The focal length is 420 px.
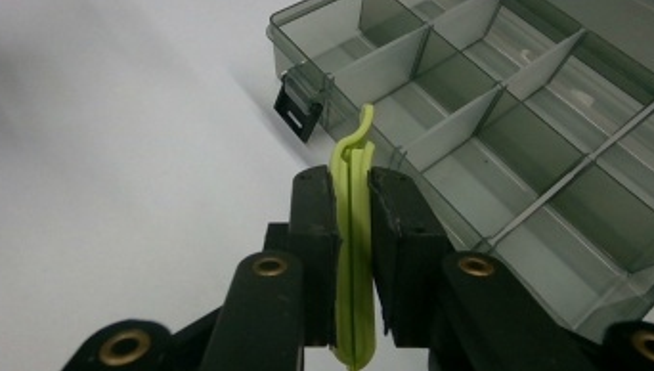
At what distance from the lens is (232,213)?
0.198 metres

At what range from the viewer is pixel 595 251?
0.643 feet

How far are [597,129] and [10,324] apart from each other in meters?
0.300

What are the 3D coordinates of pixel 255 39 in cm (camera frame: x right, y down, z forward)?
(-4.5, -9.1, 25.5)

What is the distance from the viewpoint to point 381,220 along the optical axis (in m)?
0.084

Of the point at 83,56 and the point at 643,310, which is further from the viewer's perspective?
the point at 83,56

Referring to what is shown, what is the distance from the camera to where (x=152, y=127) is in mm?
219

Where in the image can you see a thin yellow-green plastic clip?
[354, 236]

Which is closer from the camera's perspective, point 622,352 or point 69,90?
point 622,352

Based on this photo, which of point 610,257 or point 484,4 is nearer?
point 610,257

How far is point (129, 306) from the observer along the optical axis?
175 mm

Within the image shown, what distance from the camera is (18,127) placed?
21.5 centimetres

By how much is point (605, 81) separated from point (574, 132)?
30 millimetres

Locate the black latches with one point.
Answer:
(297, 109)

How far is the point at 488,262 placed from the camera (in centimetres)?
7.1

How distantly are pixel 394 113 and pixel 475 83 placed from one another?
0.046 meters

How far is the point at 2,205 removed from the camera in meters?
0.193

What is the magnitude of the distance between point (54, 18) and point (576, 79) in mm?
317

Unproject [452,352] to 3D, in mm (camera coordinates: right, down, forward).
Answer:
(20, 27, 67)
